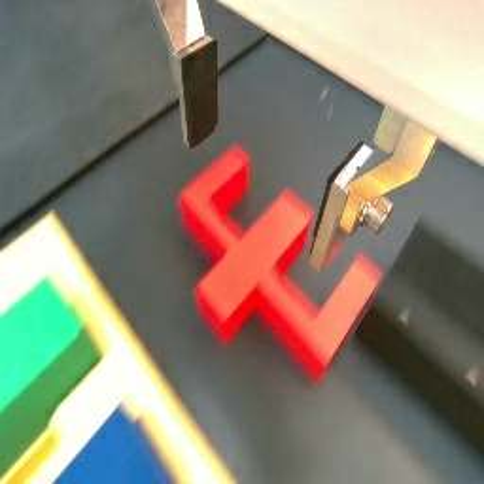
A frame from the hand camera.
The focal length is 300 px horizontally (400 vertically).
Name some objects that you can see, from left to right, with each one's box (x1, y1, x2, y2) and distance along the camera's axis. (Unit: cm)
- green block: [0, 280, 100, 476]; 14.1 cm
- blue block: [57, 408, 174, 484]; 12.1 cm
- red plastic block: [180, 147, 382, 380]; 21.9 cm
- black plastic part: [357, 223, 484, 452]; 22.9 cm

